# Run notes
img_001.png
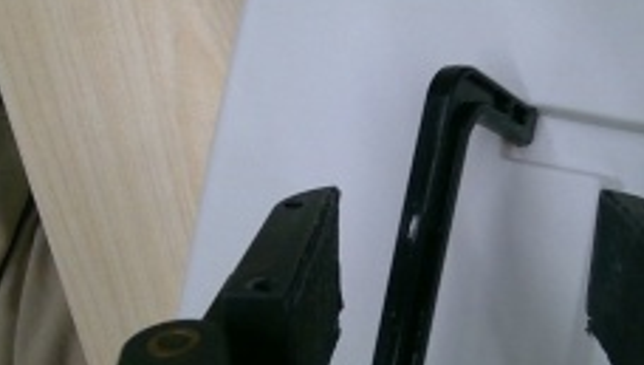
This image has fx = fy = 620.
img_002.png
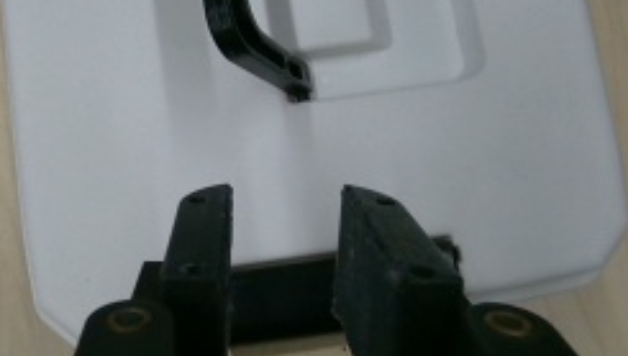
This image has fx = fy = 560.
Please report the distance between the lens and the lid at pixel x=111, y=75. 161 mm
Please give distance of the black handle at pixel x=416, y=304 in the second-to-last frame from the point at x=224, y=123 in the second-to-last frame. 88 mm
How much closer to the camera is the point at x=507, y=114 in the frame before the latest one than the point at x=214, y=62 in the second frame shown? 23 mm
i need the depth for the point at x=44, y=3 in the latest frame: 164 mm
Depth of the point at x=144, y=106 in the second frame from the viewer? 161 mm
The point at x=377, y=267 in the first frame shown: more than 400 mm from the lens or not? no
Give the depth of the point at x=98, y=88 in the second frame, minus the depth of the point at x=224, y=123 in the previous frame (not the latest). -25 mm
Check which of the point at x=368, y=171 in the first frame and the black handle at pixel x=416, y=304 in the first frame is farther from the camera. the point at x=368, y=171 in the first frame
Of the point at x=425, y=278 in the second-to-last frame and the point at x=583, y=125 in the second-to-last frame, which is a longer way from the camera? the point at x=583, y=125 in the second-to-last frame
